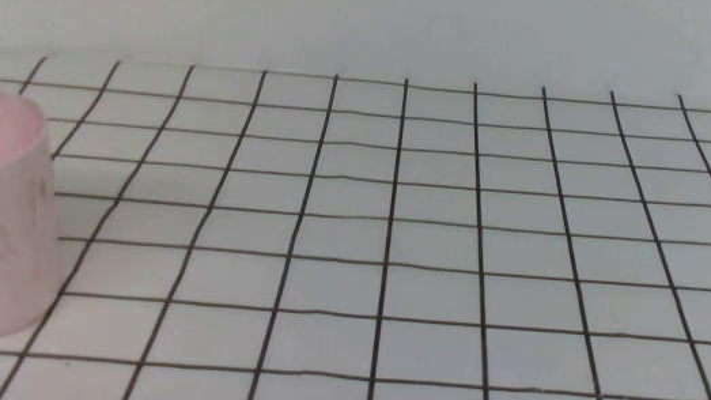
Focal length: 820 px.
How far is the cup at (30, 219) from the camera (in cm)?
35.9
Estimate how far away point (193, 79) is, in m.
0.565
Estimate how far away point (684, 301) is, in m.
0.424
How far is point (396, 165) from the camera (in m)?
0.506
